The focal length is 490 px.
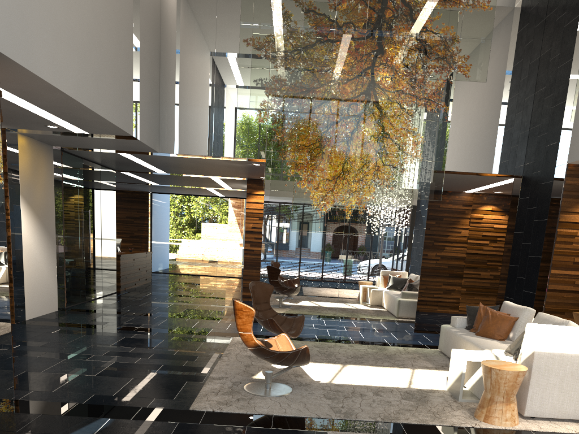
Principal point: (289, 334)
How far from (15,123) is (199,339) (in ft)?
12.3

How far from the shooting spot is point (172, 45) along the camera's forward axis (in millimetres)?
7886

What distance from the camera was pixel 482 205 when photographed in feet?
36.6

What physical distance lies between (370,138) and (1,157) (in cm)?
510

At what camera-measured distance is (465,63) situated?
23.1 ft

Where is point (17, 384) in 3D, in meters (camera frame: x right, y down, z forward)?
(-2.59, 0.48, 4.66)

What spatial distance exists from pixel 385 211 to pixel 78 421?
20.5ft

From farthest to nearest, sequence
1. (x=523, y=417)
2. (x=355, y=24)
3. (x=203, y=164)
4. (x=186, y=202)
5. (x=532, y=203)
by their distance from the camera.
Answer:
(x=186, y=202) → (x=203, y=164) → (x=532, y=203) → (x=355, y=24) → (x=523, y=417)

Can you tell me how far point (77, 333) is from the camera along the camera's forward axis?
6991 mm

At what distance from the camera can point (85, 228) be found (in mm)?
9696

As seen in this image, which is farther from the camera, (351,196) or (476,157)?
(476,157)

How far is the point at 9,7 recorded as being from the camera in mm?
3850

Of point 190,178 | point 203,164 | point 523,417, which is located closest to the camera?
point 523,417

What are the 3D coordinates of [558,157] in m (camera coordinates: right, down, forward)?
(3.93, -2.57, 7.11)

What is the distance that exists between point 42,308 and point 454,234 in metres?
8.74

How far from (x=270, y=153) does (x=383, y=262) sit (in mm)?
2697

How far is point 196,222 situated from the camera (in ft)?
56.8

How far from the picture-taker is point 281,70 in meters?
7.09

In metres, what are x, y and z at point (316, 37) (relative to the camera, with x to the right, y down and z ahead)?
(0.39, -4.27, 7.00)

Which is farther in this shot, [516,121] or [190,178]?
[190,178]

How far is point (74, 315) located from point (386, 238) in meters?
5.56

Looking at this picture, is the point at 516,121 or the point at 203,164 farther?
the point at 203,164

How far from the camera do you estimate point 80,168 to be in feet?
30.5
